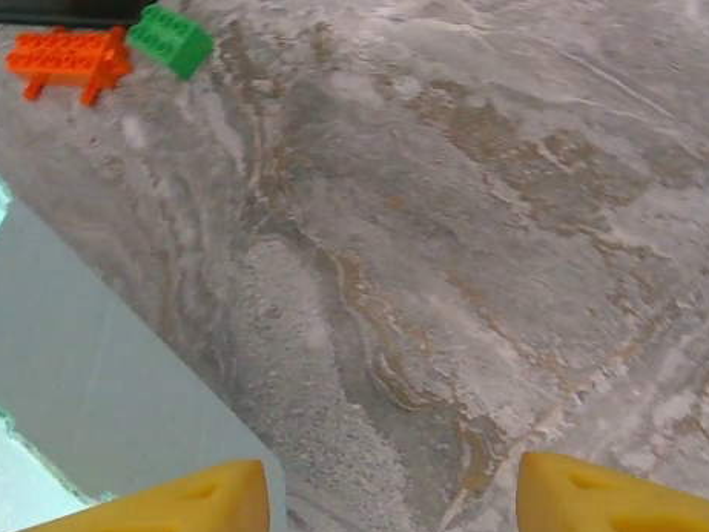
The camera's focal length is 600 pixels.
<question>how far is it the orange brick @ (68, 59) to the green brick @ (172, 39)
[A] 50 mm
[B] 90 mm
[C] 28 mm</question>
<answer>B</answer>
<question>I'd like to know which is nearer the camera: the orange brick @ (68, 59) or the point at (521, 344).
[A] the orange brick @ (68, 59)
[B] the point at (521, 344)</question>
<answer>B</answer>
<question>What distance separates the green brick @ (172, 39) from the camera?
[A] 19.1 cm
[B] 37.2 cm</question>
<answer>B</answer>
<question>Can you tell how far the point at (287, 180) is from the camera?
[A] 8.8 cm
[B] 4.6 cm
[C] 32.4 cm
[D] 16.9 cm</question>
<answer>C</answer>
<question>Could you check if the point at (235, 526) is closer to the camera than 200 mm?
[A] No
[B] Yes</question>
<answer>B</answer>
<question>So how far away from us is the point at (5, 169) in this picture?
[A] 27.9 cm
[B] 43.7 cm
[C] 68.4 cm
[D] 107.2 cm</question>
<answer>B</answer>
